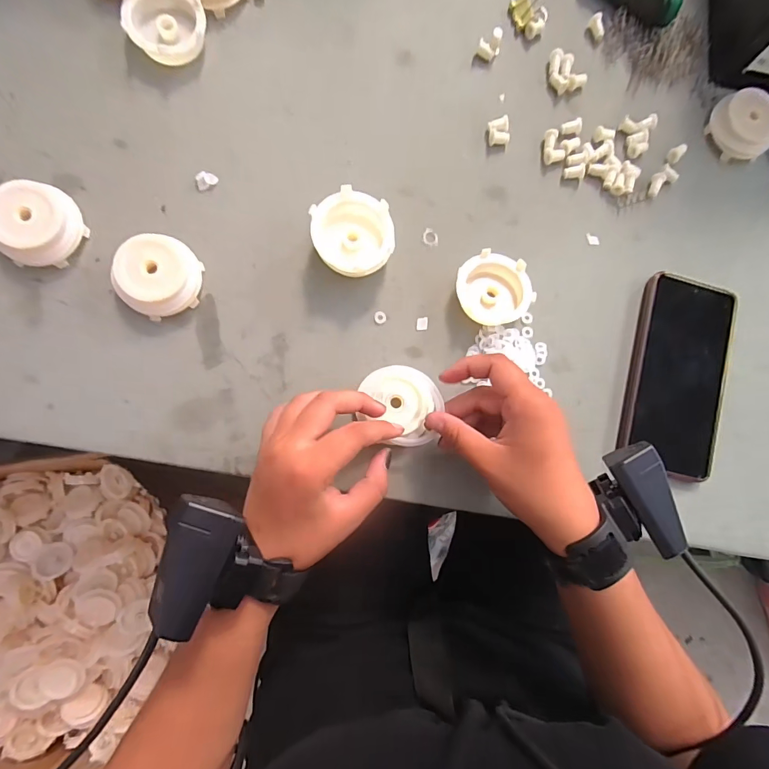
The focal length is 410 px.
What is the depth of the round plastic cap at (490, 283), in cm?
32.4
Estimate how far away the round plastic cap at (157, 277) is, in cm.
29.5
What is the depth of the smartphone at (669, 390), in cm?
34.3
